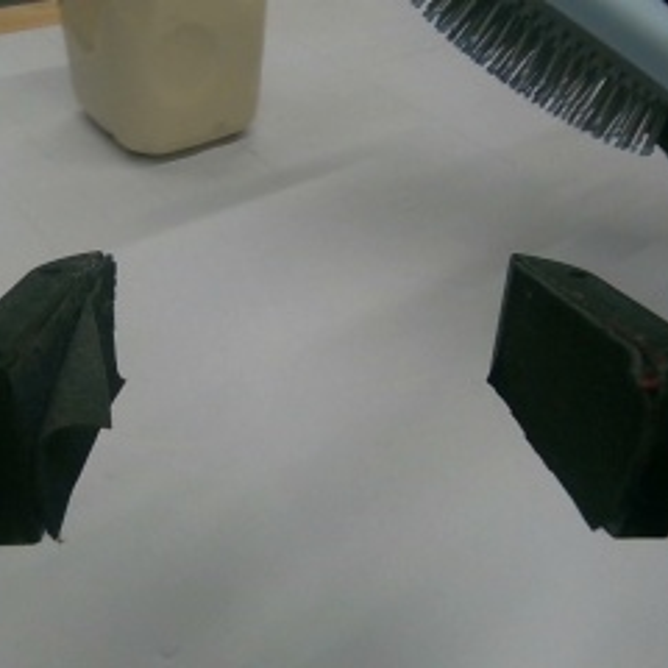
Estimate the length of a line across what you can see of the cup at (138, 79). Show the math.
Physical size ≈ 9.4 cm
Endpoints: (73, 79), (260, 79)
Size in pixels = 260 − 73 = 187 px
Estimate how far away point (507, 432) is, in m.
0.211
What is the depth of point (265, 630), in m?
0.159
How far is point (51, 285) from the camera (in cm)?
9.4
